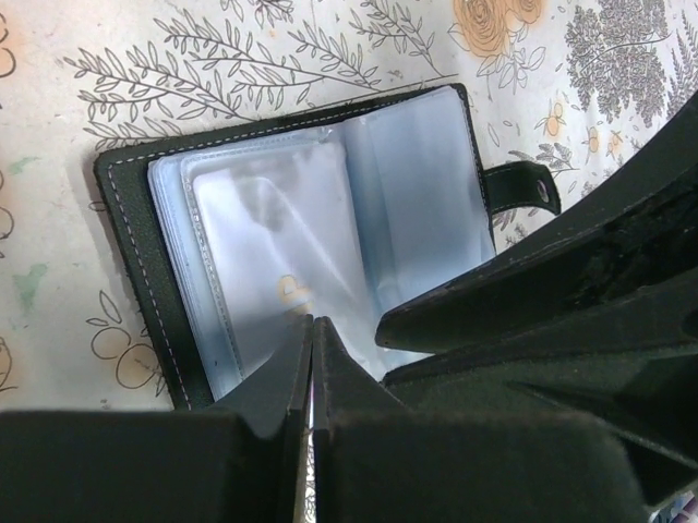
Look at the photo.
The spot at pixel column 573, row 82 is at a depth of 0.27 m.
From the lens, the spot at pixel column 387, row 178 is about 0.18 m away.
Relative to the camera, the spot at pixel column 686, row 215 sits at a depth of 0.13 m.
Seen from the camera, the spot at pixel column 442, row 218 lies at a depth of 0.19 m.
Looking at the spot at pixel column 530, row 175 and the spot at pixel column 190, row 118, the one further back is the spot at pixel column 530, row 175.
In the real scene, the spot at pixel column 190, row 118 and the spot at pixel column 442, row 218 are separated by 0.11 m, point to point.
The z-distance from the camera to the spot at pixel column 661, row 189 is 0.12 m.
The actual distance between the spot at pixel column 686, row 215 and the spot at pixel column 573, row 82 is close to 0.17 m.
